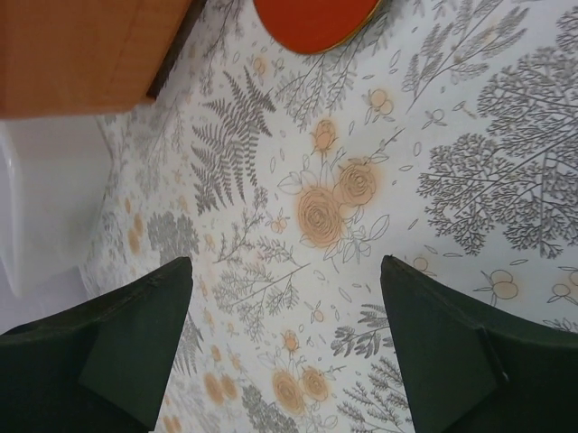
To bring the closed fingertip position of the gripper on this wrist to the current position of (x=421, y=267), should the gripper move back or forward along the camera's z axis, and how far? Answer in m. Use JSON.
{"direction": "forward", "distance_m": 0.053}

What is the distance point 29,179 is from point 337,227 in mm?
387

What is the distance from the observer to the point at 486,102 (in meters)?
0.163

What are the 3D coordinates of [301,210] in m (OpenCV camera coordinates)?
(0.009, -0.007, 0.261)

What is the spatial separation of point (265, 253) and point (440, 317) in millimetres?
217

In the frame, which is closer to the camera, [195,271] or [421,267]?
[421,267]

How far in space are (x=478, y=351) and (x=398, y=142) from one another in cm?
14.4

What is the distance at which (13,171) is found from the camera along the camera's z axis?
0.404 m

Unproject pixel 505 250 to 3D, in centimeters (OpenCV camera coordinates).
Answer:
(10.4, 1.4, 16.9)

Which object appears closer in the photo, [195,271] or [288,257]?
[288,257]

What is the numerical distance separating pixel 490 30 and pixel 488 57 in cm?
1.1

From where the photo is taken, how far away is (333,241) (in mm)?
245

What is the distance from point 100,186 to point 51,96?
0.837 ft

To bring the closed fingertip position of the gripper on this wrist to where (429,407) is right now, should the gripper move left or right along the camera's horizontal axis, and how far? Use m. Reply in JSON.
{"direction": "right", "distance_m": 0.041}

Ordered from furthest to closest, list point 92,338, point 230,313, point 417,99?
1. point 230,313
2. point 417,99
3. point 92,338

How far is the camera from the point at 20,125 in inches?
16.68

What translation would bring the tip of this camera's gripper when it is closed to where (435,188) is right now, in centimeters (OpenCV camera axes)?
(7.9, -3.6, 3.8)

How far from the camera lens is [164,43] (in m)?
0.311

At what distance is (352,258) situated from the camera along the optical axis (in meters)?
0.236

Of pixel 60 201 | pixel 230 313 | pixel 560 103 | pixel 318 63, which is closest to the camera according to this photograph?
pixel 560 103

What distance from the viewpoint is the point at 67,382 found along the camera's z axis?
0.067m

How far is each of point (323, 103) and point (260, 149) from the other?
71 millimetres

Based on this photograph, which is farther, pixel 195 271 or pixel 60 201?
pixel 60 201

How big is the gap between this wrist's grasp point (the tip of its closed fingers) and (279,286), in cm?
15.2

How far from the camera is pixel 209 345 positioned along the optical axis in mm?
409

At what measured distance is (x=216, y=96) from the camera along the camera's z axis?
1.015ft

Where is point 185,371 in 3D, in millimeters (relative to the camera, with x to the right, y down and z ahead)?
(-138, 201, 471)
